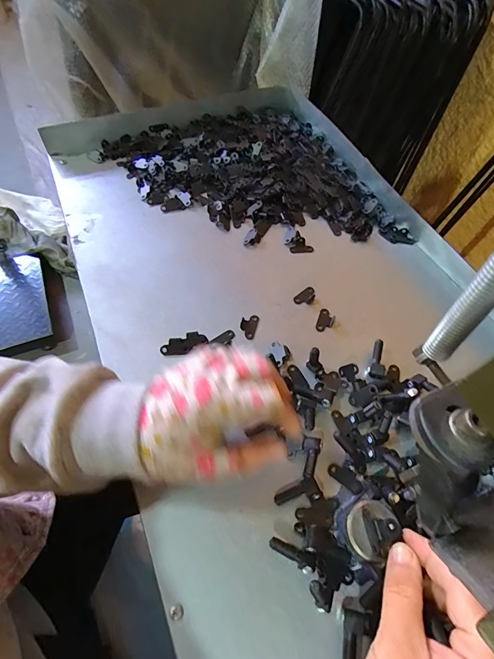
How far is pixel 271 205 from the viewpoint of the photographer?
470 mm

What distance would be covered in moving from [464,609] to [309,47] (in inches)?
43.47

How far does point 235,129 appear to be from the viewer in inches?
21.67

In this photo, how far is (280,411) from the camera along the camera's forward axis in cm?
23.4

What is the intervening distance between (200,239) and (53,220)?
4.122 ft

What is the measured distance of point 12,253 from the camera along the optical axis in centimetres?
136.7

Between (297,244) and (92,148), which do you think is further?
(92,148)

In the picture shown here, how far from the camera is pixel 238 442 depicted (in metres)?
0.254

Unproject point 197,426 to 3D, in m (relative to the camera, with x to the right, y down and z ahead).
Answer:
(-0.030, 0.059, 0.223)

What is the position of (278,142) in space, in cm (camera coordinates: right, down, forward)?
(4.7, -27.6, 53.3)

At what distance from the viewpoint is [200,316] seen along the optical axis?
374mm

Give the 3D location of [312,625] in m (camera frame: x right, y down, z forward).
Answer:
(0.045, 0.202, 0.250)

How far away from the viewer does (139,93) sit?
104.1cm

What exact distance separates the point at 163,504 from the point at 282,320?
202 mm

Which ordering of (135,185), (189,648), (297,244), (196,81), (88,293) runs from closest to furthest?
(189,648)
(88,293)
(297,244)
(135,185)
(196,81)

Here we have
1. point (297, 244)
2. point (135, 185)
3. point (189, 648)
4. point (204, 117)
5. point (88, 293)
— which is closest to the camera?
point (189, 648)

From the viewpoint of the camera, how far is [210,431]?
0.226 metres

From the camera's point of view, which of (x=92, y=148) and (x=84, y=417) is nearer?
(x=84, y=417)

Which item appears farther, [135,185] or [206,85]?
[206,85]

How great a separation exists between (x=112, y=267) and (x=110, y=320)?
7.7 centimetres

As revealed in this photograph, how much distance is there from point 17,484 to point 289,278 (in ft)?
1.018

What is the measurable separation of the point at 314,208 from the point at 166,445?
36.6 centimetres

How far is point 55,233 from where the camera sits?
1.423 m
